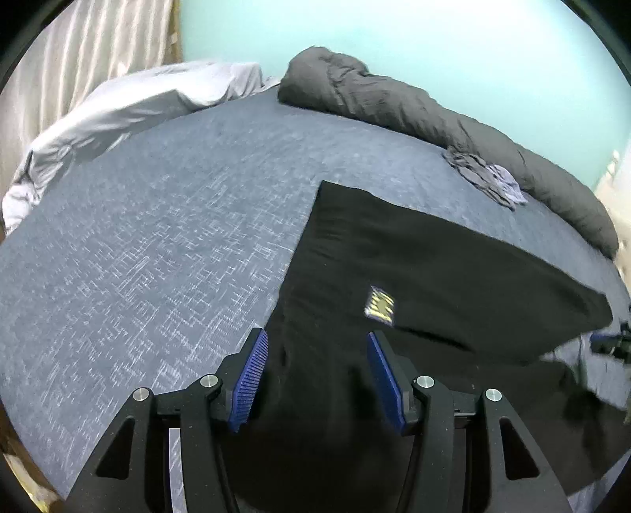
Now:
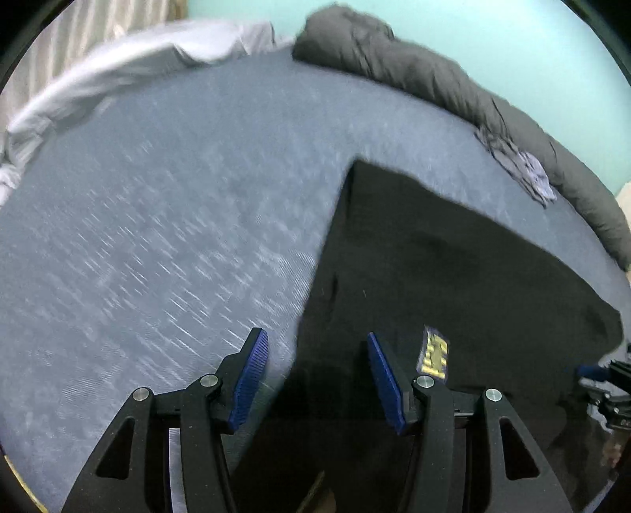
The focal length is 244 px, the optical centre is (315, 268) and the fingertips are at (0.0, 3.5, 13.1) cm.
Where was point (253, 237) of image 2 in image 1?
[250, 238]
